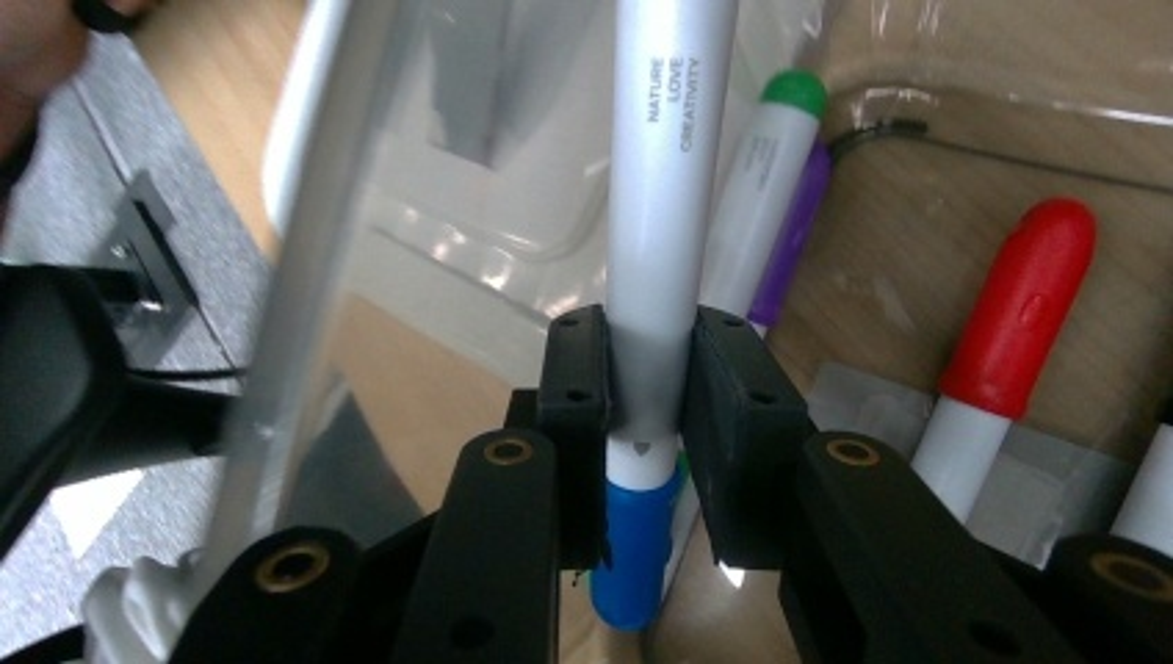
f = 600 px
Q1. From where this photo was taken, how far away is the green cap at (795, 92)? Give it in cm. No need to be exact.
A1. Roughly 13 centimeters from the viewpoint.

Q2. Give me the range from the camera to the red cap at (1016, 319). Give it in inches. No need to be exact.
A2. Roughly 5 inches from the viewpoint.

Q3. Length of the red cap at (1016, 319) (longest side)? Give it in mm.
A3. I make the red cap at (1016, 319) about 47 millimeters.

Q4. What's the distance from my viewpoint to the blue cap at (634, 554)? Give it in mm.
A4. It's roughly 120 millimeters from the lens.

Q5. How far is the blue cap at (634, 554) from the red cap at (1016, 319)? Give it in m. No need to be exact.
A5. I get 0.10 meters.

